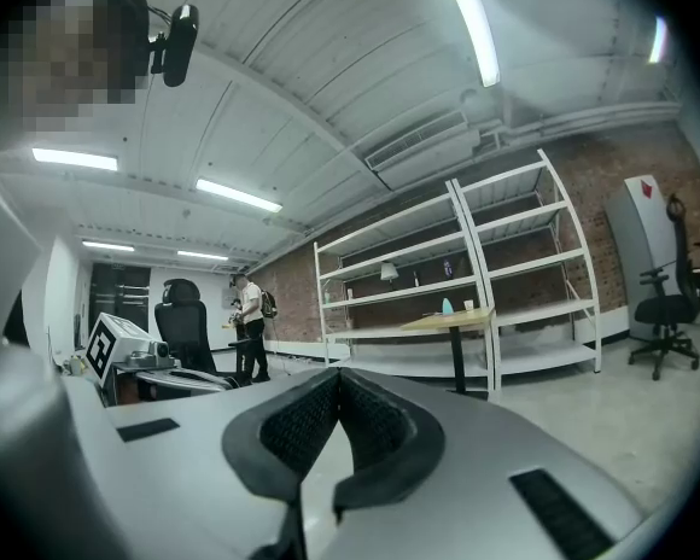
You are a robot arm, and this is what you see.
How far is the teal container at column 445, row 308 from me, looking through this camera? 1.35 m
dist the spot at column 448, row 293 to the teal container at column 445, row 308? 0.84 m
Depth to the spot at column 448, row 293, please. 2.06 m
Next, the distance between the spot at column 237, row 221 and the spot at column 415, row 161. 3.18 m
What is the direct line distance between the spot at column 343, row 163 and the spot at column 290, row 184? 0.84 m
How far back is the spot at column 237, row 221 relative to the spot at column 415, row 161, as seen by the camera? 1.13 m
